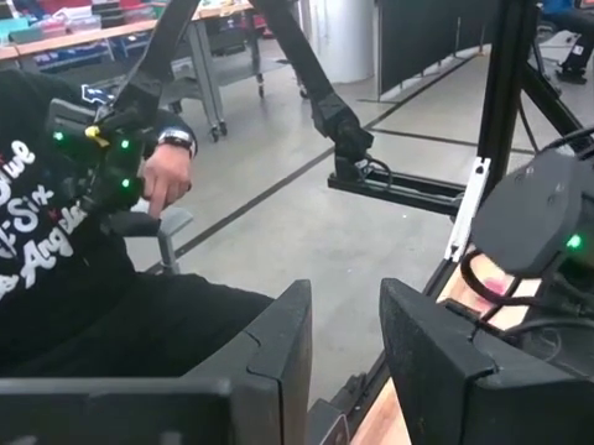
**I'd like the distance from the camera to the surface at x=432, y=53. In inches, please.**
About 174.1 inches.

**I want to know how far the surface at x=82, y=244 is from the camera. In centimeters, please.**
About 70.1 centimeters.

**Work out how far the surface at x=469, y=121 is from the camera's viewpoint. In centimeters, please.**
About 323.0 centimeters.

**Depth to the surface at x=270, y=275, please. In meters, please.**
About 1.892 meters.

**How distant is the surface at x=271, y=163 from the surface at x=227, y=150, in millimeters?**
About 535 millimeters.

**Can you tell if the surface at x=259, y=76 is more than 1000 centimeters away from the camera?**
Nope.

